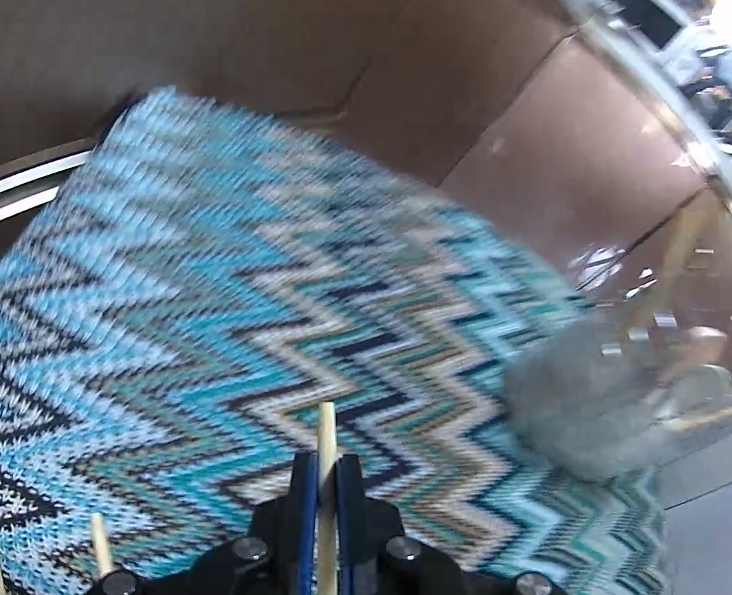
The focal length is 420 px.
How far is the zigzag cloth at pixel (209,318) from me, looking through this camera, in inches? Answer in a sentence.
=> The depth of the zigzag cloth at pixel (209,318) is 8.1 in.
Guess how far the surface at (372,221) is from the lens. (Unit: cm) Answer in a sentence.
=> From the viewpoint of this photo, the surface at (372,221) is 31.8 cm away.
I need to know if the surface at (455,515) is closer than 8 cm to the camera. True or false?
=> False
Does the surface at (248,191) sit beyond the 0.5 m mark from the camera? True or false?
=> False
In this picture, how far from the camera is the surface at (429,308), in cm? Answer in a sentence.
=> The surface at (429,308) appears at a camera distance of 29.7 cm.
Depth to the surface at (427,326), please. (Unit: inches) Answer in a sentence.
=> The surface at (427,326) has a depth from the camera of 11.1 in.
